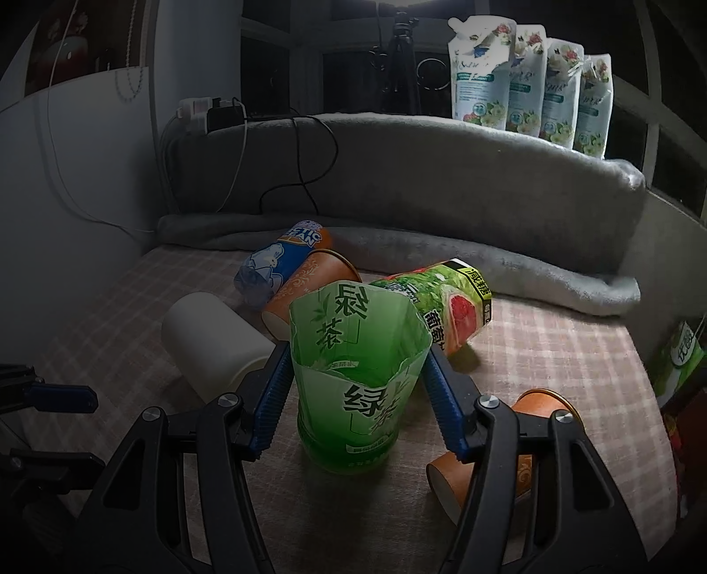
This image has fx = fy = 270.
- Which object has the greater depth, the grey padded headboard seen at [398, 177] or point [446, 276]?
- That's the grey padded headboard seen at [398, 177].
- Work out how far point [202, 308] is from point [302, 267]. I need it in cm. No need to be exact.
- They're about 10 cm apart.
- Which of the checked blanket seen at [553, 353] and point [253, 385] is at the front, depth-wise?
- Point [253, 385] is in front.
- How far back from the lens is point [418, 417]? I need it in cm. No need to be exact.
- Depth: 19 cm.
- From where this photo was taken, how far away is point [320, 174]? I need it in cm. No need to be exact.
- Close to 35 cm.
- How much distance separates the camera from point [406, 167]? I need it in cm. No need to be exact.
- Roughly 32 cm from the viewpoint.
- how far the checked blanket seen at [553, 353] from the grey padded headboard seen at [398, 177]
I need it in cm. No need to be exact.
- Best guess: 28 cm.
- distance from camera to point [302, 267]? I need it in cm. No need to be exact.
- It's roughly 26 cm from the lens.
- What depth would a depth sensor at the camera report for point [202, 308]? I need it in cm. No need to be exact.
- Close to 19 cm.
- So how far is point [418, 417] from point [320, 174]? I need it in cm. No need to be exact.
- approx 32 cm
